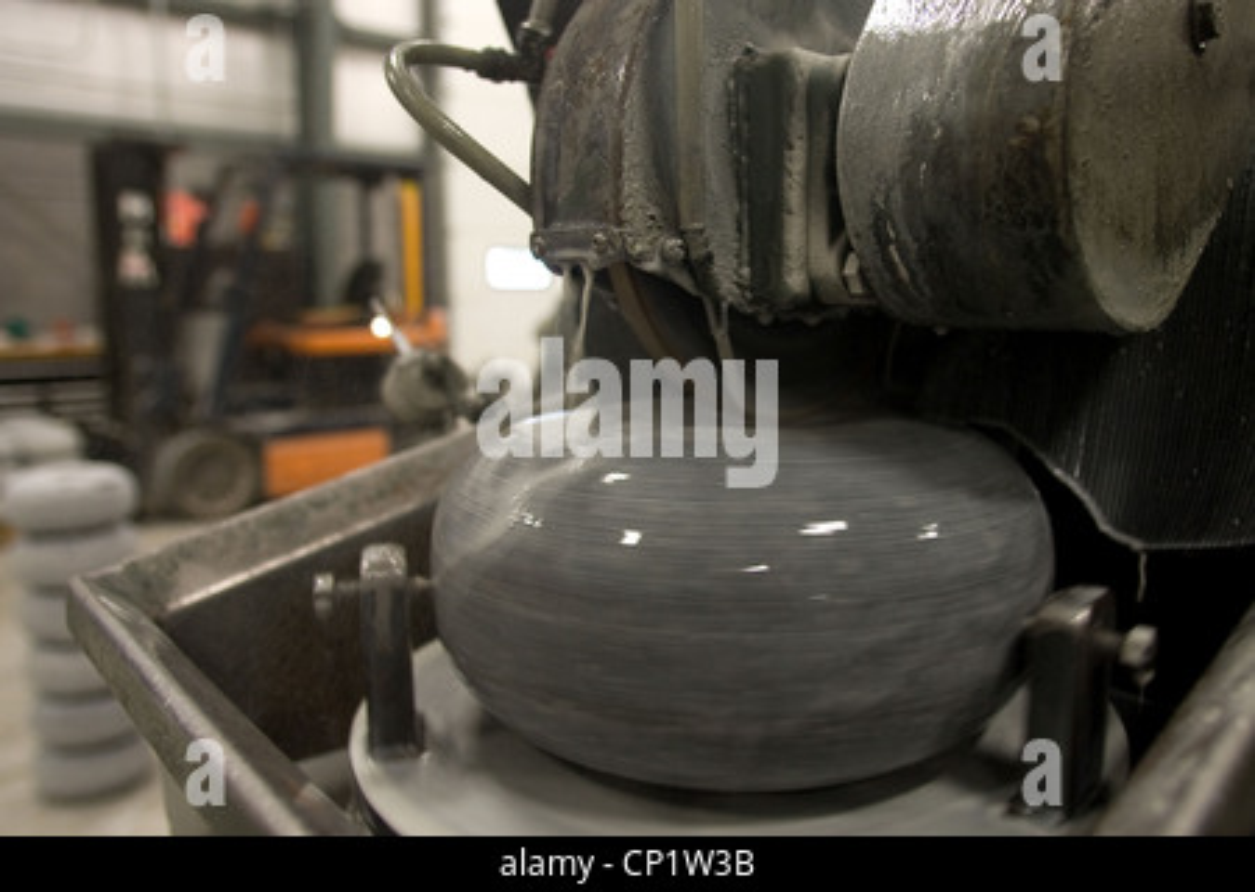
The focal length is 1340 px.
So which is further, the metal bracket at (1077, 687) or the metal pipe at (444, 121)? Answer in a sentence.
Given the metal bracket at (1077, 687) and the metal pipe at (444, 121), the farther one from the lens is the metal pipe.
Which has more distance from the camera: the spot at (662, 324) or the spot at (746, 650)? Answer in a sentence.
As for the spot at (746, 650) and the spot at (662, 324), the farther away is the spot at (662, 324).
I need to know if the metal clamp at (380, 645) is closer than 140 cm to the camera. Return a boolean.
True
